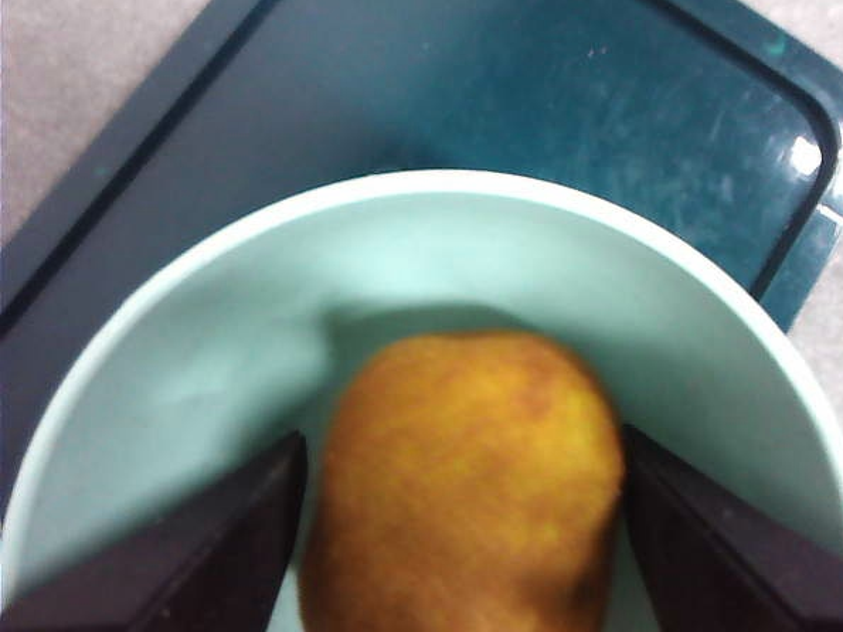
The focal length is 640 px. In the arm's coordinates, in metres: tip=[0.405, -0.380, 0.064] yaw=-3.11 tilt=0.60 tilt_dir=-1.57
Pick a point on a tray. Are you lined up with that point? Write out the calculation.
Tray: at (567, 80)
Spot straight below the gripper: (469, 447)
Gap right in the image: about 0.027 m
Gap up in the image: about 0.093 m
Image right, in the arm's axes = (cos(yaw), sin(yaw)) = (cos(-3.11), sin(-3.11)) = (-1.000, -0.032)
Image up, in the arm's axes = (-sin(yaw), cos(yaw)) = (0.032, -1.000)
Move = gap right * image right + gap up * image up = 0.027 * (-1.000, -0.032) + 0.093 * (0.032, -1.000) = (-0.024, -0.094) m
Goal = tip + move = (0.405, -0.380) + (-0.024, -0.094) = (0.381, -0.474) m
Distance to move = sqrt((-0.024)^2 + (-0.094)^2) = 0.097 m
Lined up (within 0.02 m)? 0.097 >= 0.02, so no
